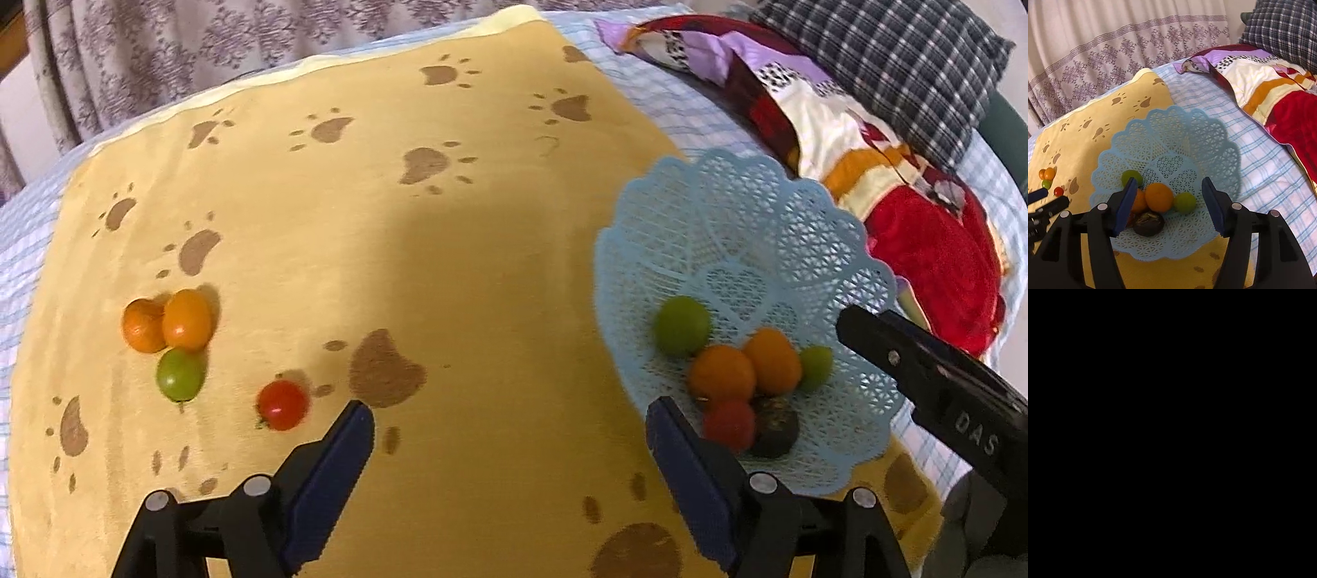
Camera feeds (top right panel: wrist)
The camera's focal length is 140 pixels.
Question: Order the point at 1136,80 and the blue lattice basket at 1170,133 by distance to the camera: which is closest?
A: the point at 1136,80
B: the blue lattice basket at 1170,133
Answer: B

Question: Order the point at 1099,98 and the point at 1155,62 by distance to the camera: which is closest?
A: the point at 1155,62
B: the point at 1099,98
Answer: B

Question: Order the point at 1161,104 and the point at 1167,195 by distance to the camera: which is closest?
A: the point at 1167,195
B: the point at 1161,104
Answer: A

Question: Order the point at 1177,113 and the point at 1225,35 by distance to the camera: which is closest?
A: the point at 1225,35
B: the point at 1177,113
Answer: B

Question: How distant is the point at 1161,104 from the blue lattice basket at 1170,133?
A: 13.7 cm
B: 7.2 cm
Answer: A

